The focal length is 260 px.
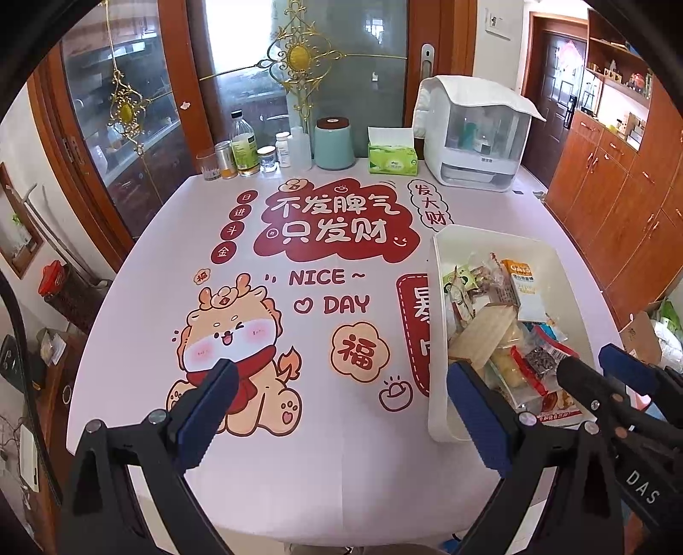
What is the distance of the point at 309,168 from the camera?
678mm

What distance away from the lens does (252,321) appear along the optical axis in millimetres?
384

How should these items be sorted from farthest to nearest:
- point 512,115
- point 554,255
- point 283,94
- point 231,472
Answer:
point 283,94
point 512,115
point 554,255
point 231,472

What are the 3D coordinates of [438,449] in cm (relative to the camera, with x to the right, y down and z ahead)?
(12.0, 19.5, 26.0)

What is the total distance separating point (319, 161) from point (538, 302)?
61.6 centimetres

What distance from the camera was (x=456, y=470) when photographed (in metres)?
0.24

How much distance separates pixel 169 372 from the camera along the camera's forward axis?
0.33m

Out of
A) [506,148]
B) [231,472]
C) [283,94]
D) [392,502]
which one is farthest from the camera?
[283,94]

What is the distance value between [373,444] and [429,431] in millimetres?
69

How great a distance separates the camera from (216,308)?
0.40 meters

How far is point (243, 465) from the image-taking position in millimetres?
254

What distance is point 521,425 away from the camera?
0.196ft

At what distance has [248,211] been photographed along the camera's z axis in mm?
561

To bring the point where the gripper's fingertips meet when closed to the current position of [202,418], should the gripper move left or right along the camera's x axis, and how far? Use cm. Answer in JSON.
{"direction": "left", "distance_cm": 4.7}

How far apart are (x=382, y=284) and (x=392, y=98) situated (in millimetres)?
571

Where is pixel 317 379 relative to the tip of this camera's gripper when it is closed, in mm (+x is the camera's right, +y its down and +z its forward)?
(-28, 82, 197)

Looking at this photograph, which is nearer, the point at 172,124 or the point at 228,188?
the point at 228,188

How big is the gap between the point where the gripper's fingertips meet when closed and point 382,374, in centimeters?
21.9

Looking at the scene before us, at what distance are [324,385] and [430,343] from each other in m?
0.15

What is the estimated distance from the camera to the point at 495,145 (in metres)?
0.50

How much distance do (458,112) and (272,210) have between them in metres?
0.48

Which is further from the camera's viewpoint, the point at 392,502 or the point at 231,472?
the point at 231,472

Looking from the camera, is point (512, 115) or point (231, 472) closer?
point (231, 472)

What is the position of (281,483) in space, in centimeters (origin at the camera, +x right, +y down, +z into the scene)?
(-6.9, 22.8, 24.3)

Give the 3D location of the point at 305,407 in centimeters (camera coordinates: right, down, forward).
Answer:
(-4.2, 14.8, 30.4)

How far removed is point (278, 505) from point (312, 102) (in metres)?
0.87

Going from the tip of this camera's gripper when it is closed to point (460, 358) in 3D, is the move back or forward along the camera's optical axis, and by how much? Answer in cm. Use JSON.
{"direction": "forward", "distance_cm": 14.0}
